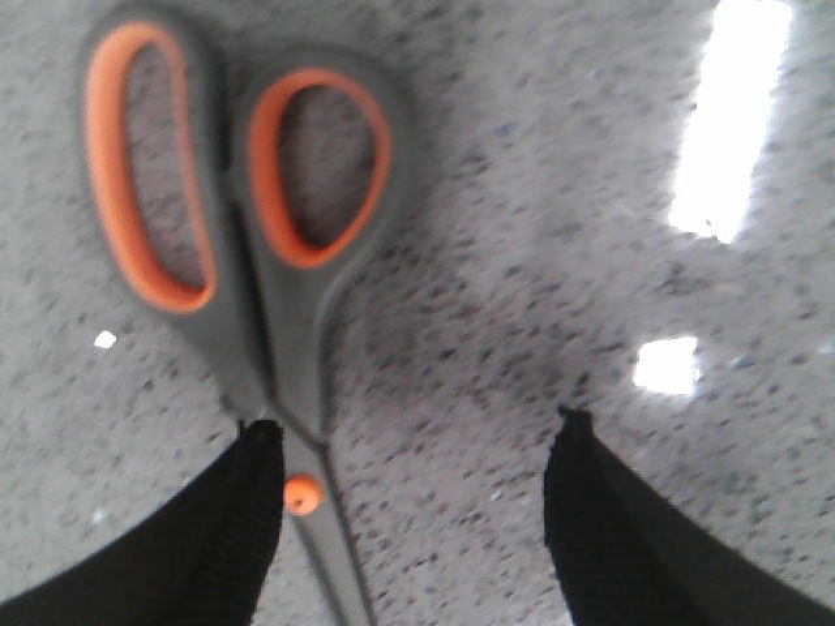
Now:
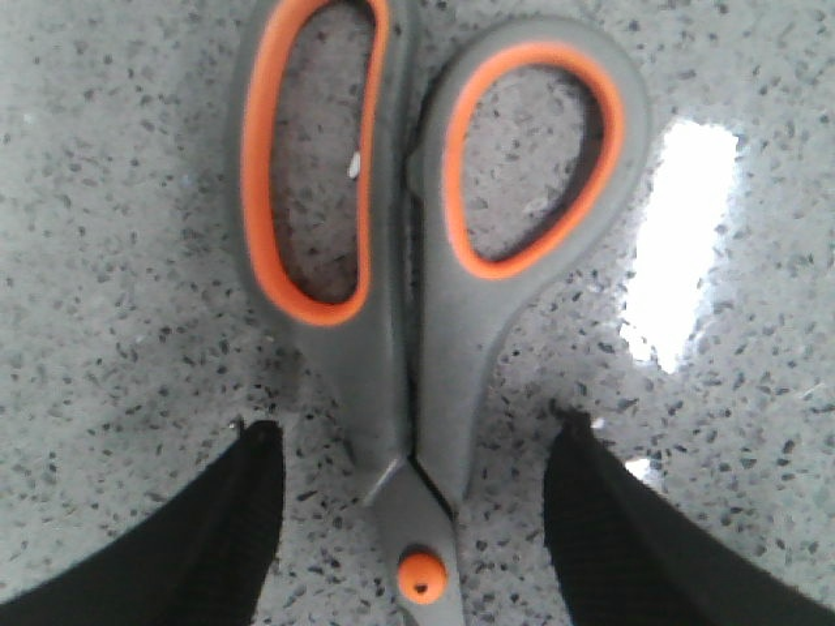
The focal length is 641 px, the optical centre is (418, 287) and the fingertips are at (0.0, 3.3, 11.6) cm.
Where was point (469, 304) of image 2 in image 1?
[296, 287]
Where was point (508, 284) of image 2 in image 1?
[325, 270]
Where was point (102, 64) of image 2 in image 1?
out of view
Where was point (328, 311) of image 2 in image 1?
[191, 299]
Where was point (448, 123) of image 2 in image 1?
[248, 142]
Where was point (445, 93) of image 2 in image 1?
[240, 119]
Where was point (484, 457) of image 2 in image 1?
[341, 403]
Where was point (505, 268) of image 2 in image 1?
[322, 255]
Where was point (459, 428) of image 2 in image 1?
[309, 383]
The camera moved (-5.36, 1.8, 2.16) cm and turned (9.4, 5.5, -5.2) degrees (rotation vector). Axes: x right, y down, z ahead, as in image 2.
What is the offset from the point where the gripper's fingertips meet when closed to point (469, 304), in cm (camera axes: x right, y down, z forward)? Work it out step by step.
Match in image 1: (296, 287)
Lens distortion: small
With the camera's turn undone = (296, 287) rotated by (-9.4, -5.5, 5.2) degrees = (225, 380)
Shift in x = 225 - 469 = -244 px
Pixels from centre = 225 - 418 = -193 px
Depth = (focal length * move right - pixels from centre * move ahead) / shift = (641 * (-5.36) - (-193) * 2.16) / (-244) = (-3435.76 - (-416.88)) / (-244) = -3018.88 / (-244) = 12.4 cm
Right of the camera = (x - centre x) * depth / focal length = (469 - 418) * 12.4 / 641 = 1.0 cm
Down from the camera = (y - centre y) * depth / focal length = (304 - 287) * 12.4 / 641 = 0.3 cm
From the fingertips = (right, down, depth) - fingertips = (1.0, 0.3, 12.4) - (0.0, 3.3, 11.6) = (1.0, -3.0, 0.8) cm
Between the fingers? no
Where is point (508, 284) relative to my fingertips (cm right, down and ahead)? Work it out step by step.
Match in image 1: (325, 270)
Lens distortion: small
With the camera's turn undone = (325, 270) rotated by (-9.4, -5.5, 5.2) degrees = (257, 365)
Shift in x = 257 - 508 = -251 px
Pixels from centre = 257 - 418 = -161 px
Depth = (focal length * move right - pixels from centre * move ahead) / shift = (641 * (-5.36) - (-161) * 2.16) / (-251) = (-3435.76 - (-347.76)) / (-251) = -3088 / (-251) = 12.3 cm
Right of the camera = (x - centre x) * depth / focal length = (508 - 418) * 12.3 / 641 = 1.7 cm
Down from the camera = (y - centre y) * depth / focal length = (284 - 287) * 12.3 / 641 = -0.1 cm
From the fingertips = (right, down, depth) - fingertips = (1.7, -0.1, 12.3) - (0.0, 3.3, 11.6) = (1.7, -3.4, 0.7) cm
Between the fingers? no
